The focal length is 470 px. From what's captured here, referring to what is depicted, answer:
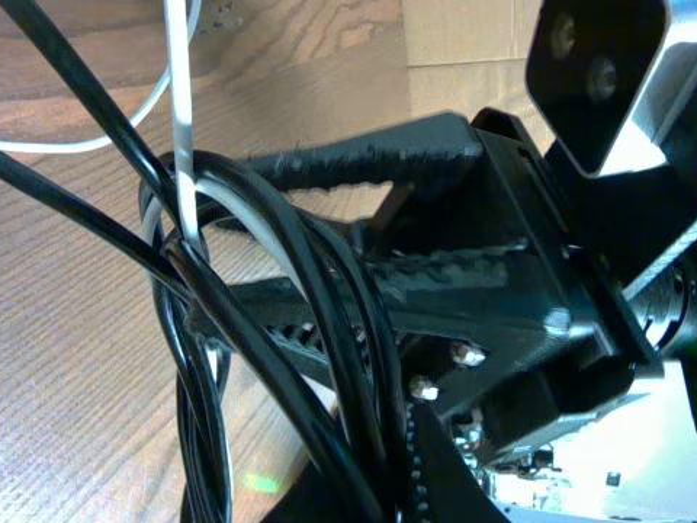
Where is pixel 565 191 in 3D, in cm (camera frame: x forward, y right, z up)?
(13.8, 6.6, 2.1)

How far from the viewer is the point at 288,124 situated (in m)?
0.431

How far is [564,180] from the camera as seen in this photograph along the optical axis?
0.139 metres

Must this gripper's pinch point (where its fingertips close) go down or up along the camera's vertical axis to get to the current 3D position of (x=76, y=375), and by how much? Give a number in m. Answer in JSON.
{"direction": "down", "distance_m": 0.024}

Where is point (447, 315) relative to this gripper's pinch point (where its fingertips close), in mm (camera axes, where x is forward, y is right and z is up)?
(7, 15, 22)

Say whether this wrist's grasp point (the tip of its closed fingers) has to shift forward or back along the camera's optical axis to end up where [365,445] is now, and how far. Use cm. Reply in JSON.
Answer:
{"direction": "back", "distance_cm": 1.9}

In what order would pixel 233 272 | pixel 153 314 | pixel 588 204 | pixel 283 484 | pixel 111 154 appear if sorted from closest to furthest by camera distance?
pixel 588 204 < pixel 111 154 < pixel 153 314 < pixel 233 272 < pixel 283 484

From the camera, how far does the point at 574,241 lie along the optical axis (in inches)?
4.85

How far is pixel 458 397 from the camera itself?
0.404 feet

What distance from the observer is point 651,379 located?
4.01 inches

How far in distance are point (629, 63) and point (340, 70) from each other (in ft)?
1.582

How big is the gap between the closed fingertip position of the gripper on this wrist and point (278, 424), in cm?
37.3

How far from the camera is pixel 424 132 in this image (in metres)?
0.137

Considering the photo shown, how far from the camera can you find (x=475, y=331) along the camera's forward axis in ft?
0.338

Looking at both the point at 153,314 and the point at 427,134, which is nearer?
the point at 427,134

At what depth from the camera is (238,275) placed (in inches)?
14.73

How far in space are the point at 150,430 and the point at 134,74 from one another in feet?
0.688

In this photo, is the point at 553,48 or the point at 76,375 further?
the point at 76,375

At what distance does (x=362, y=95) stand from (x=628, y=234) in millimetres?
522

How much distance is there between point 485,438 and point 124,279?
0.724 feet

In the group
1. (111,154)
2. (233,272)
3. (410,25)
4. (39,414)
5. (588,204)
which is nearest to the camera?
(588,204)

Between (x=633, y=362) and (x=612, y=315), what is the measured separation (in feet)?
0.040

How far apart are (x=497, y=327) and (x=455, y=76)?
0.740 meters

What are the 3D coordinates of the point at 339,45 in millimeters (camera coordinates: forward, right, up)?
(522, -10, 238)

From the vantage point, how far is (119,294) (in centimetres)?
27.2

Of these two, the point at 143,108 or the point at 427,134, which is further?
the point at 143,108

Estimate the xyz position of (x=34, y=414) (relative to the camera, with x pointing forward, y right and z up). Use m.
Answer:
(0.231, -0.146, -0.072)
